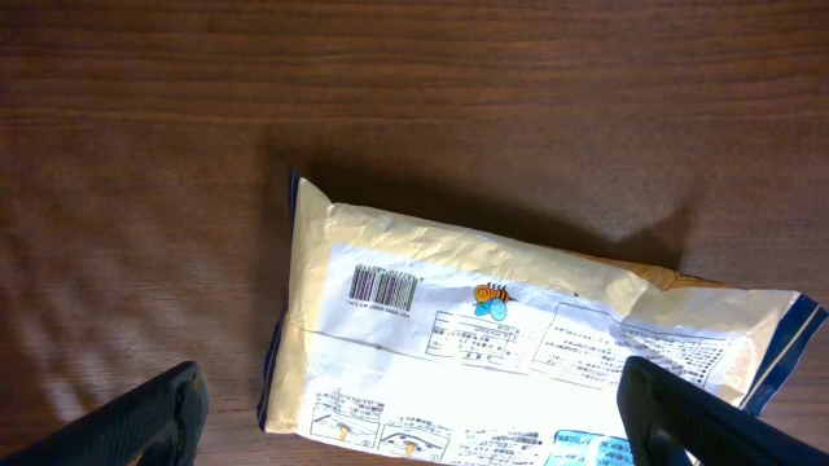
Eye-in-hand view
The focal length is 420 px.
Input: The barcode, length end to end?
Output: 2.4 cm
